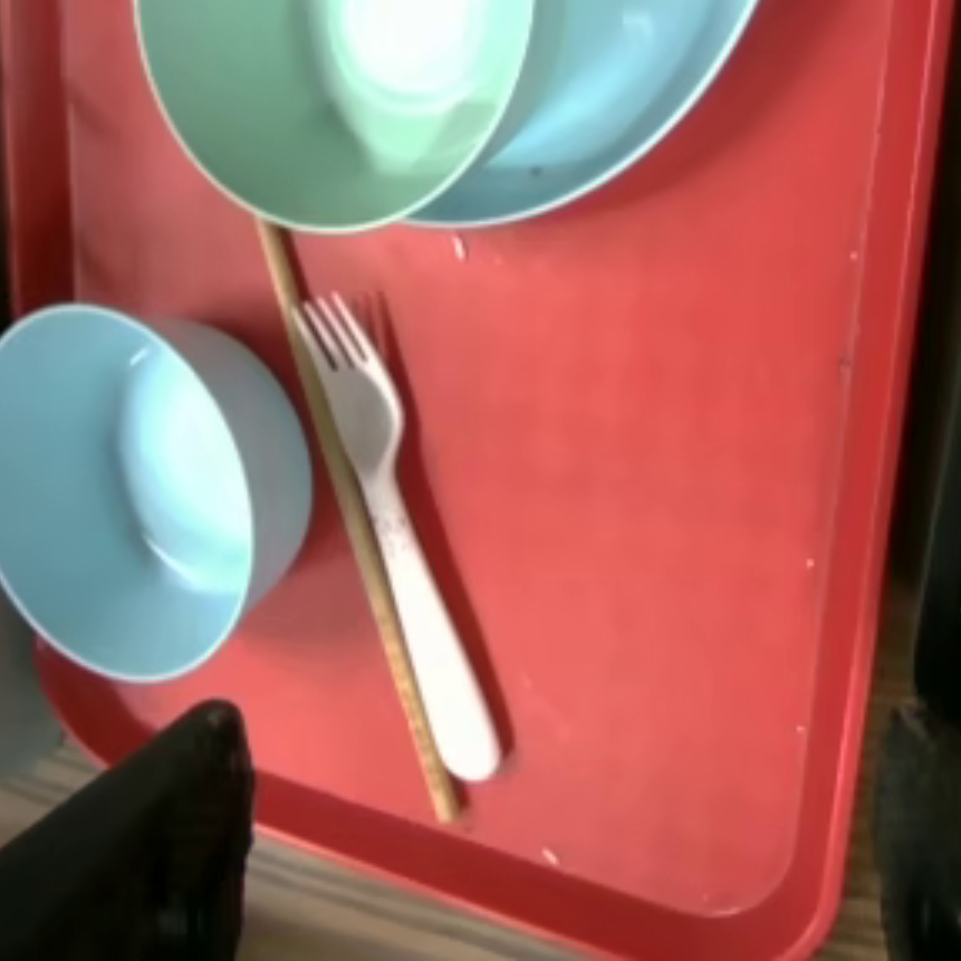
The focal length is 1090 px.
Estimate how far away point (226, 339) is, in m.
0.350
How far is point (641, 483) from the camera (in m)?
0.308
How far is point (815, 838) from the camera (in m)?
0.298
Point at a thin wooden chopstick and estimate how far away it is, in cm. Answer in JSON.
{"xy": [440, 795], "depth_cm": 34.9}
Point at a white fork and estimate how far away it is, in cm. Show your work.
Location: (343, 353)
Edges: (329, 302), (486, 779)
Size in pixels = √((486 - 329)² + (779 - 302)²) = 502 px
Physical size ≈ 15.8 cm
Depth = focal length · physical size / size in pixels = 1090 · 15.8 / 502 = 34.3 cm
